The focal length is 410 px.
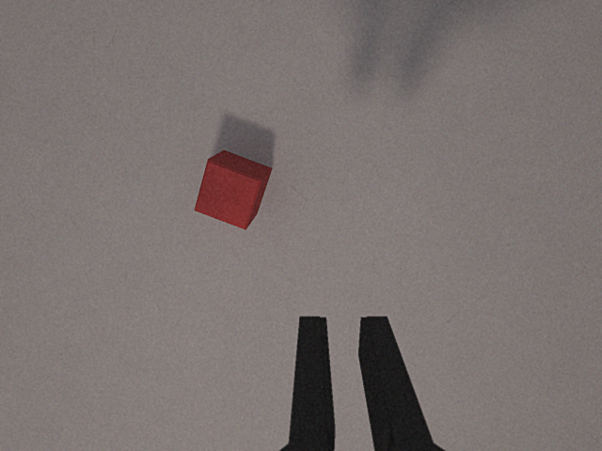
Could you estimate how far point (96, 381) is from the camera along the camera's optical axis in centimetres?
29.2

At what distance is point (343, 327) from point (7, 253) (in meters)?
0.221

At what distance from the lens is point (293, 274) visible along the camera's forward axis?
0.243m

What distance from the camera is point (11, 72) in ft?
0.727

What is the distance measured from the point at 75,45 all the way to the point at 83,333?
0.182 metres

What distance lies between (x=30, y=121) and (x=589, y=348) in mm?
344

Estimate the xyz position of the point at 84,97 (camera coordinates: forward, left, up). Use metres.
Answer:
(0.221, 0.118, 0.070)

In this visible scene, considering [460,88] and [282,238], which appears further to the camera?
[282,238]

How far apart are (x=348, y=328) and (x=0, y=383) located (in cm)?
26.5

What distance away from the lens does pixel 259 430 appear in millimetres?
289

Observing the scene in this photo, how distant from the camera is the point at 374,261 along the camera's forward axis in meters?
0.233

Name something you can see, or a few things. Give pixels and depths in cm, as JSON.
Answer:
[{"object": "block", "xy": [232, 189], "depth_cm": 19.9}]

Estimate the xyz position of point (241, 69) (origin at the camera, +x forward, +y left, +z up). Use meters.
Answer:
(0.206, 0.030, 0.079)

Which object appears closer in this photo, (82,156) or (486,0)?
(486,0)

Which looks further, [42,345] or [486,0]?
[42,345]

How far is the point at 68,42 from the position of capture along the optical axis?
21.2 cm

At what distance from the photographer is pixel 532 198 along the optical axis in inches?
8.29

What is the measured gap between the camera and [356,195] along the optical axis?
221 mm
